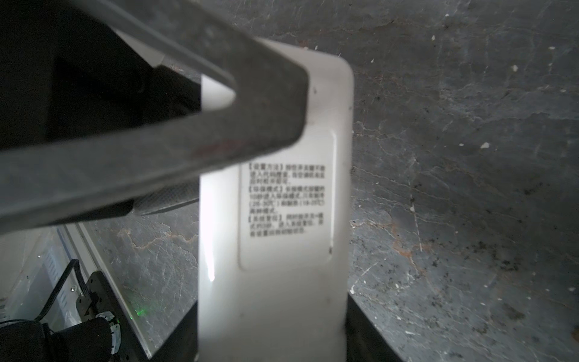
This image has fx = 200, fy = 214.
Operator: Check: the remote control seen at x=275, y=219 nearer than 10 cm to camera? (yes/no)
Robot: yes
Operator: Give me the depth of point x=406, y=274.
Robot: roughly 18.5 cm
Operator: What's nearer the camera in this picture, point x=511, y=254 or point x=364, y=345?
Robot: point x=364, y=345
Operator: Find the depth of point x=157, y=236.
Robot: roughly 31.4 cm
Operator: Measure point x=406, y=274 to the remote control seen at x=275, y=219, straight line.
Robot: roughly 18.5 cm
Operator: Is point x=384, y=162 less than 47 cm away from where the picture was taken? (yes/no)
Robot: yes
